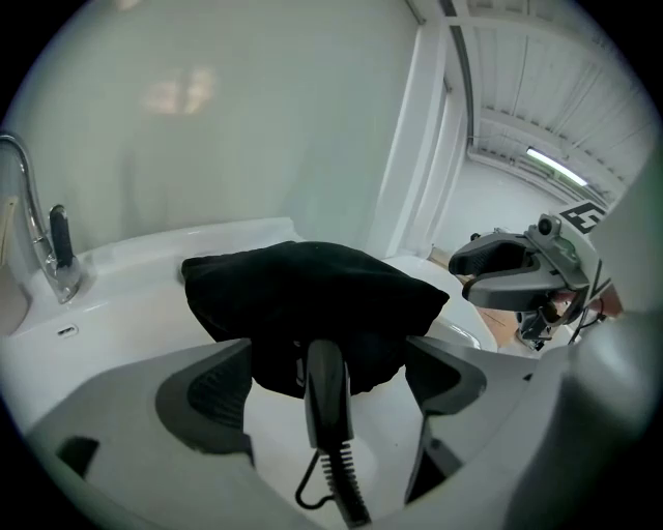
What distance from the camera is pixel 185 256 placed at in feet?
0.737

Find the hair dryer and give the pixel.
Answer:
[323,367]

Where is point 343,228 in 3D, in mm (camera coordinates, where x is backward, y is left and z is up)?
(-809, -68, 186)

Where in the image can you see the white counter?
(135, 300)

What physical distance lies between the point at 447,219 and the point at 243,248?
3481 millimetres

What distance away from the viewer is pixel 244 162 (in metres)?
0.349

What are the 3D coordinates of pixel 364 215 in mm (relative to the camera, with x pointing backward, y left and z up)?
(-903, -201, 287)

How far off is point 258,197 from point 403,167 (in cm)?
86.2

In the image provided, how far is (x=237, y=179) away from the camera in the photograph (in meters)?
0.359

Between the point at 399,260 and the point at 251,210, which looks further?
the point at 399,260

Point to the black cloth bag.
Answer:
(311, 296)

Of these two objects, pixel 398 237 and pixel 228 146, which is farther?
pixel 398 237

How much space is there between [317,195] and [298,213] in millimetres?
109

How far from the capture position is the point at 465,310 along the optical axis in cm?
68.1

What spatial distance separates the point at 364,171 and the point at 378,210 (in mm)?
310

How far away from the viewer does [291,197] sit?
51.1 centimetres

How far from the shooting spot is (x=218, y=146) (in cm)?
28.0

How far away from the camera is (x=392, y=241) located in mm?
1052

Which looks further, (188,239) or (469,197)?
(469,197)

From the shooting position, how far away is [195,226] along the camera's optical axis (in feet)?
1.078
